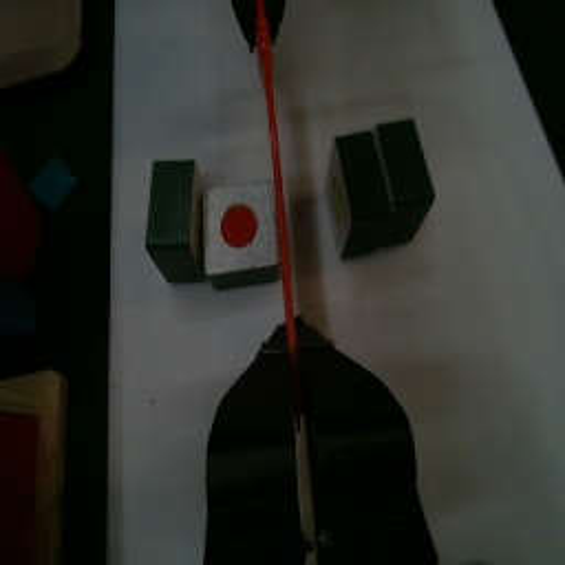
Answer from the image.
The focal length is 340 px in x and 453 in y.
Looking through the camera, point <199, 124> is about 0.218 m away.
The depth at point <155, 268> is 0.192 m.
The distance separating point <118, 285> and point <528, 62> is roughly 0.279 m.
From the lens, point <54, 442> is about 0.160 m away.
